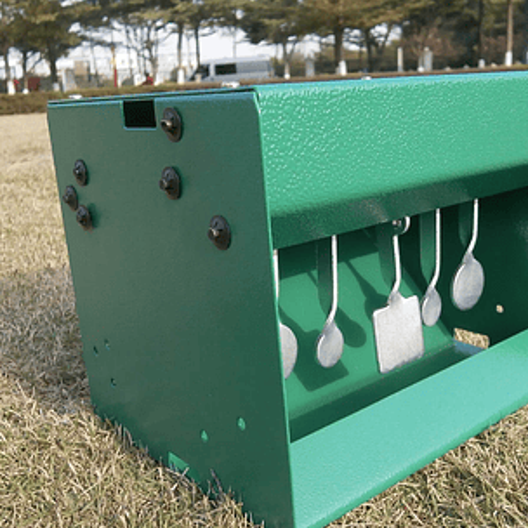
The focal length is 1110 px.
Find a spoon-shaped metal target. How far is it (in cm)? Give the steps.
Pixel: (398, 322)
Opposite edges: (396, 367), (407, 217)
Size in pixels = sqrt((407 - 396)**2 + (367 - 217)**2) = 150 px
True size ~ 11.2 cm
Distance from the camera = focal length * true size / size in pixels = 1110 * 11.2 / 150 = 82.9 cm
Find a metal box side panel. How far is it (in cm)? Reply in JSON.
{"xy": [181, 294], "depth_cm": 69.4}
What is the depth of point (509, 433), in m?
0.796
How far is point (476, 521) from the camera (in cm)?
71.2
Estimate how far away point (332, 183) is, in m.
0.635
